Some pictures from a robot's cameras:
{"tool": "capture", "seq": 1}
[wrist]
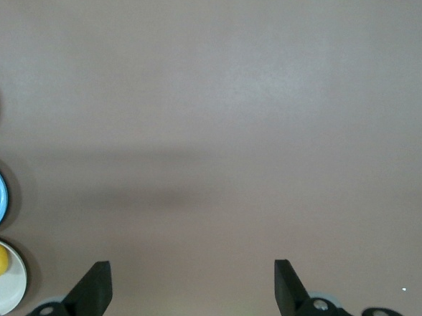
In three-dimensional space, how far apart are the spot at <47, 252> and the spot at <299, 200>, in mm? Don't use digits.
five hundred ninety-four millimetres
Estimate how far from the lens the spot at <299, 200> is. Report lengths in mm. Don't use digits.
six hundred eighteen millimetres
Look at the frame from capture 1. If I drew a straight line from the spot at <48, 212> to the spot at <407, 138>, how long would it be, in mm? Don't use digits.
eight hundred twelve millimetres
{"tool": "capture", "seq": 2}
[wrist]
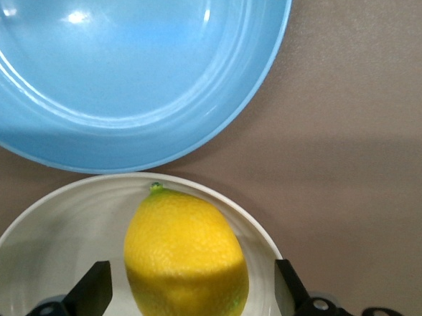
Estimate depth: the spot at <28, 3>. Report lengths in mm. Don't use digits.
one hundred sixty millimetres
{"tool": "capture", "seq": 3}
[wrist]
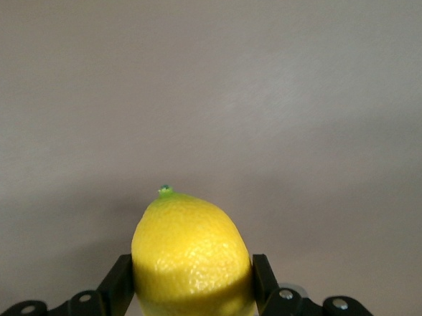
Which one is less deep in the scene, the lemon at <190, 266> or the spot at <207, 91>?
the lemon at <190, 266>
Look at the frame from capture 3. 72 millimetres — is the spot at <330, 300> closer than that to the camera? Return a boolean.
false
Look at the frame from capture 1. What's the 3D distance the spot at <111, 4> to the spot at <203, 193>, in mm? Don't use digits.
four hundred thirty-four millimetres
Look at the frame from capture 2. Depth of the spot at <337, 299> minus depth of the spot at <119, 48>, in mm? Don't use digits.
thirty-five millimetres
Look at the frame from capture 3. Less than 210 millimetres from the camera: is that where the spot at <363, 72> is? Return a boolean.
false
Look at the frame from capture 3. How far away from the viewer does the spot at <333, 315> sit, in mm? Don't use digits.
ninety-six millimetres
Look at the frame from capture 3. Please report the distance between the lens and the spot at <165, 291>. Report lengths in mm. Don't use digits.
one hundred twenty-nine millimetres
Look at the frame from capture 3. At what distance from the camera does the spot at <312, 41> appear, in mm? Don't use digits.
two hundred sixty-four millimetres
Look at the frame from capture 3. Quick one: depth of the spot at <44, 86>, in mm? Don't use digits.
two hundred fifty-two millimetres
